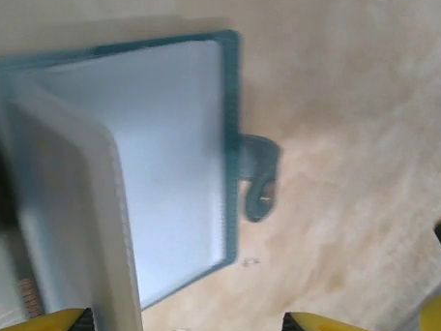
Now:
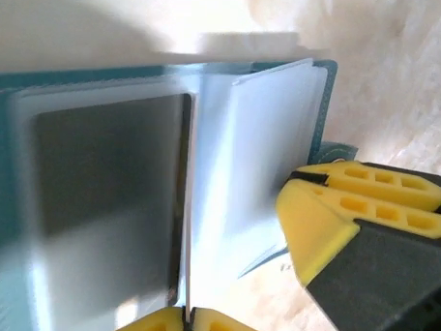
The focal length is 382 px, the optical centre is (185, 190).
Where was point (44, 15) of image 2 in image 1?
out of view
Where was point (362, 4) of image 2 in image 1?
out of view
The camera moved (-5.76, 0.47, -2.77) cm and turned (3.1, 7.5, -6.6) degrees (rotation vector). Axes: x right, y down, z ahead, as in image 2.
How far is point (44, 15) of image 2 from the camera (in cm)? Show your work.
In image 1: out of view, so can't triangulate
Estimated depth ≈ 8.8 cm
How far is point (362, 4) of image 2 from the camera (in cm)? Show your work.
In image 1: out of view, so can't triangulate
Estimated depth ≈ 17.9 cm
